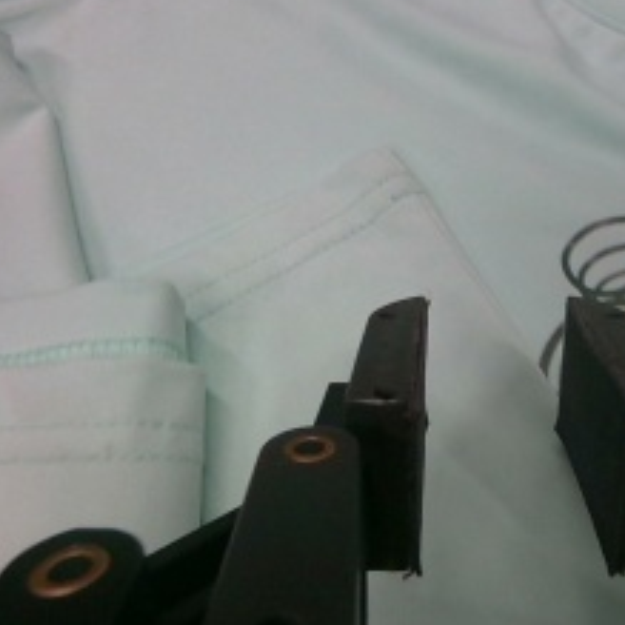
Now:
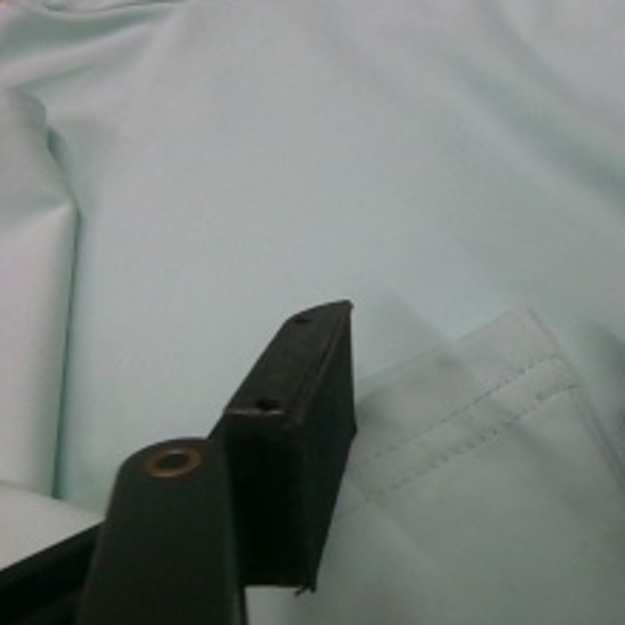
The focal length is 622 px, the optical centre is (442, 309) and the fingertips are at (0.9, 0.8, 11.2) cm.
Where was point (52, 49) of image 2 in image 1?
out of view
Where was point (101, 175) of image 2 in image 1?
[64, 84]
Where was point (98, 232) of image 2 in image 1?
[71, 130]
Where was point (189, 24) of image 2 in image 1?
out of view
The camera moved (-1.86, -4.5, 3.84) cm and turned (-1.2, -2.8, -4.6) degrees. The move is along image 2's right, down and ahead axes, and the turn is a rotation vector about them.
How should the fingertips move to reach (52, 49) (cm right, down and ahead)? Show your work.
Same point in image 1: out of view, so can't triangulate
Depth ≈ 15.7 cm
Right of the camera ≈ -10.0 cm
Down from the camera ≈ -6.6 cm
From the fingertips = (right, down, depth) − fingertips = (-10.0, -6.6, 15.7) − (0.9, 0.8, 11.2) = (-10.9, -7.4, 4.5) cm
Between the fingers? no
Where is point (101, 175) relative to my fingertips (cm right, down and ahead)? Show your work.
Same point in image 1: (64, 84)
Lens distortion: small
Without the rotation = (64, 84) rotated by (1.2, 2.8, 4.6) degrees = (121, 48)
Parallax in y = 48 − 175 = -127 px
Pixels from centre = 48 − 309 = -261 px
Depth = (focal length × move down − pixels from centre × move ahead) / parallax = (622 × (-4.5) − (-261) × 3.84) / (-127) = (-2799 − (-1002.24)) / (-127) = -1796.76 / (-127) = 14.1 cm
Right of the camera = (x − centre x) × depth / focal length = (101 − 442) × 14.1 / 622 = -7.7 cm
Down from the camera = (y − centre y) × depth / focal length = (175 − 309) × 14.1 / 622 = -3.0 cm
From the fingertips = (right, down, depth) − fingertips = (-7.7, -3.0, 14.1) − (0.9, 0.8, 11.2) = (-8.6, -3.8, 2.9) cm
Between the fingers? no
